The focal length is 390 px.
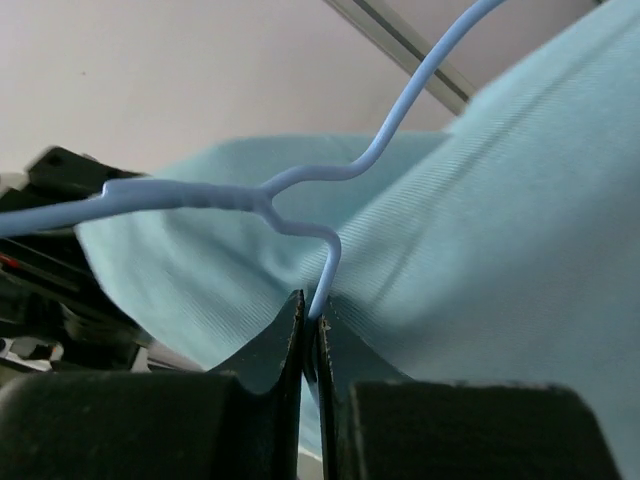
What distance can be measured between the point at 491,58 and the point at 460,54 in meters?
0.059

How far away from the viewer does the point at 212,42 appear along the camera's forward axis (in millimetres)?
543

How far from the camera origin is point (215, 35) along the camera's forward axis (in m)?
0.539

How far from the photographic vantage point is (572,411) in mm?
32

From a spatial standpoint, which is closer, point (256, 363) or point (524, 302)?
point (256, 363)

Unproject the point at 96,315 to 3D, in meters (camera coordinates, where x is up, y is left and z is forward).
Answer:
(-0.039, 0.122, 0.212)

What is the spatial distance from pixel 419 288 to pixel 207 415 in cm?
11.7

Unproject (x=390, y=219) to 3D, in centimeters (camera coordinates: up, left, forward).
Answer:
(0.8, -2.5, 14.0)

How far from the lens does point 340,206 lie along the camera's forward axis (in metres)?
0.151

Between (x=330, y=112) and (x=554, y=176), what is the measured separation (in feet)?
1.689

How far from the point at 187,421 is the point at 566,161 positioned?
154mm

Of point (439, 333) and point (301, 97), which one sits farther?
point (301, 97)

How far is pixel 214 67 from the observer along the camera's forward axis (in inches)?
22.00

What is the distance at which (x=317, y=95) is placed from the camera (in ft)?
1.971

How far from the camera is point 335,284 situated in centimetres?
13.9

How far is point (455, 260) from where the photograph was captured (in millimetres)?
140

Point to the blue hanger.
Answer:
[190,190]

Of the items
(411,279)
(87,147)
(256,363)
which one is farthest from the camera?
(87,147)
